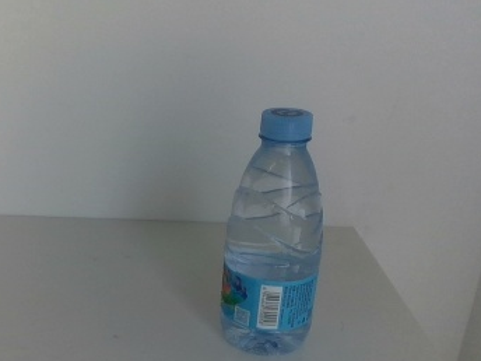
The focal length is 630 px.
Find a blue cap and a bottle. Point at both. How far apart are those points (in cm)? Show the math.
Blue cap: at (285, 123), depth ≈ 38.4 cm
Bottle: at (273, 230), depth ≈ 40.7 cm
Offset across the image ≈ 6.4 cm
Depth offset = 40.7 - 38.4 = 2.3 cm
Distance = sqrt(offset across the image^2 + depth offset^2) = sqrt(6.4^2 + 2.3^2) = 6.8 cm
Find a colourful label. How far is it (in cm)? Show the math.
Location: (267, 305)
Opposite edges: (223, 295), (312, 306)
Apparent span = sqrt((312 - 223)^2 + (306 - 295)^2) = 90 px
Physical span ≈ 6.1 cm
Depth = focal length * physical span / apparent span = 630 * 6.1 / 90 = 42.7 cm
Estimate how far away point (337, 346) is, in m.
0.470
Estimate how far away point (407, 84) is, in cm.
59.9
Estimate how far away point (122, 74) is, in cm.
59.3
